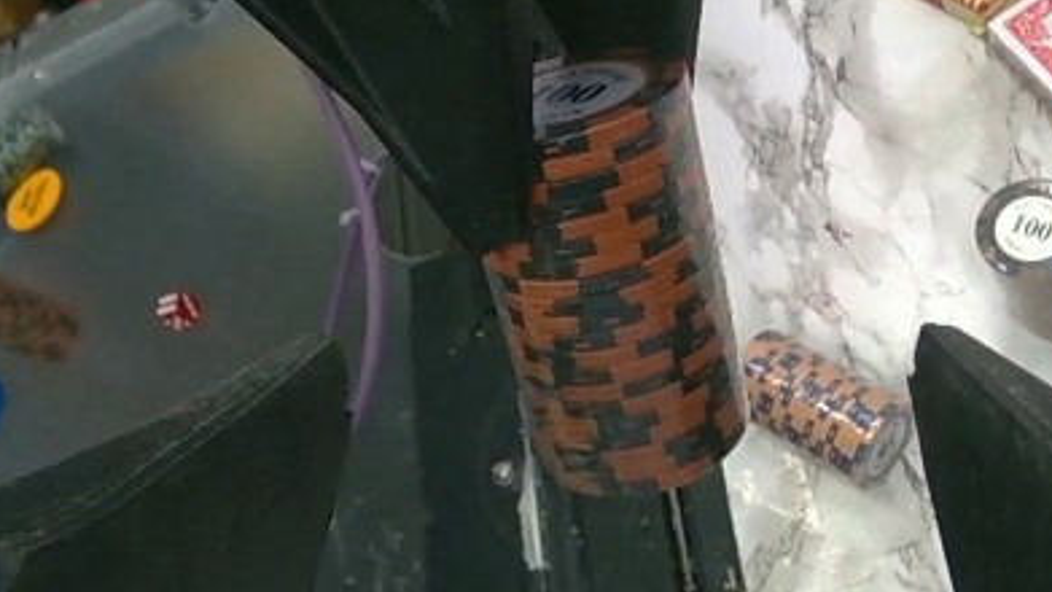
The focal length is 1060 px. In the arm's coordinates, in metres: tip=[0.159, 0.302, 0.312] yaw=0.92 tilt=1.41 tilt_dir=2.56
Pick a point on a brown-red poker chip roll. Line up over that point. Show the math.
Brown-red poker chip roll: pixel (612, 302)
Spot straight below the gripper: (702, 415)
Gap right in the image ≈ -0.005 m
Gap up in the image ≈ 0.012 m
Image right, in the arm's axes = (cos(yaw), sin(yaw)) = (cos(0.92), sin(0.92)) = (0.606, 0.796)
Image up, in the arm's axes = (-sin(yaw), cos(yaw)) = (-0.796, 0.606)
Move = gap right * image right + gap up * image up = -0.005 * (0.606, 0.796) + 0.012 * (-0.796, 0.606) = (-0.013, 0.003) m
Goal = tip + move = (0.159, 0.302) + (-0.013, 0.003) = (0.146, 0.305) m
Distance to move = sqrt((-0.013)^2 + 0.003^2) = 0.013 m
Lined up before moving (within 0.02 m)? 0.013 < 0.02, so yes
